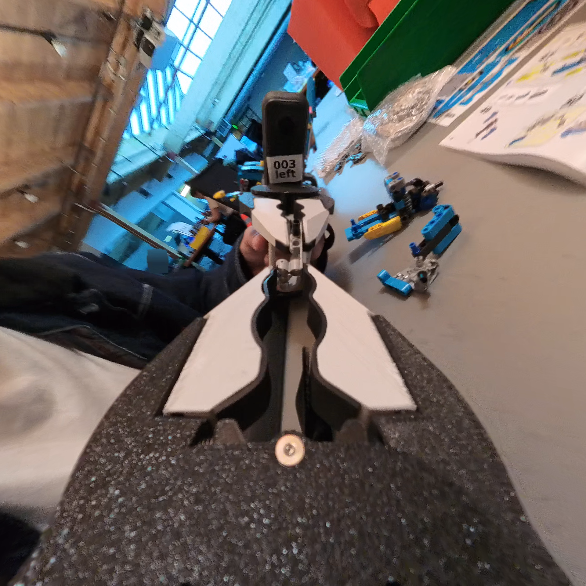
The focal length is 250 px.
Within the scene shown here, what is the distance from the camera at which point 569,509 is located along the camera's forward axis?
0.301ft

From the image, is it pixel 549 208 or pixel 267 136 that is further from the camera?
pixel 267 136

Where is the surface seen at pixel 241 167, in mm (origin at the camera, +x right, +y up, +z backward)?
(-101, 246, -480)

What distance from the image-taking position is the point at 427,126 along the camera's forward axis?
13.30 inches

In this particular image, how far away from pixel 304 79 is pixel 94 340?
3506mm

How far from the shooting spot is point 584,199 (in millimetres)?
145

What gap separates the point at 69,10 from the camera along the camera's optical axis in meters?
2.941

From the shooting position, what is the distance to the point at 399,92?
0.353 metres

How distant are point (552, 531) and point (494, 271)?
13.0cm

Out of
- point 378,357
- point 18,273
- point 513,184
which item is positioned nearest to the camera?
point 378,357

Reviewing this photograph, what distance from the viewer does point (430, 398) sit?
6.6 cm

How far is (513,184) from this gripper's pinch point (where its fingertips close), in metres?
0.184

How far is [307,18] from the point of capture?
0.588m

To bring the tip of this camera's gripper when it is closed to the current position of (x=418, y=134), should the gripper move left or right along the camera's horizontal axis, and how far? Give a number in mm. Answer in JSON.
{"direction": "right", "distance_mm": 176}

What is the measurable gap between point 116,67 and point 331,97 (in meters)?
4.598

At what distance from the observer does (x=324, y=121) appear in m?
1.006

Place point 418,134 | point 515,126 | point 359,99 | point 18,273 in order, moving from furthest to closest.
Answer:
point 359,99 → point 418,134 → point 18,273 → point 515,126

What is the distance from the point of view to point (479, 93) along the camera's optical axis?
286 millimetres

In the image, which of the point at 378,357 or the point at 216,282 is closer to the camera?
the point at 378,357

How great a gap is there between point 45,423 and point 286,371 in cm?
24.5

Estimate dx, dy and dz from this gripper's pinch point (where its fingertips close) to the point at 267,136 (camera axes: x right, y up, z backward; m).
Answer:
(-0.025, 0.143, -0.095)

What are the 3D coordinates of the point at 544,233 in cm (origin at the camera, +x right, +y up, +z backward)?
(15.4, 3.6, -15.1)

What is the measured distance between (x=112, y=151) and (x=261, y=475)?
617.7 cm

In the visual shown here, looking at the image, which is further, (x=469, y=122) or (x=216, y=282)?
(x=216, y=282)

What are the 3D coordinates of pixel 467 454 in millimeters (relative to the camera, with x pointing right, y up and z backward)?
(38, -36, -54)

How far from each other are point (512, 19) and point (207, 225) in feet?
11.437

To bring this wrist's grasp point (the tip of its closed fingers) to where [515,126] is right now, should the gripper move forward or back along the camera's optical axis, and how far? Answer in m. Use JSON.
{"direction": "forward", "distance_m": 0.057}
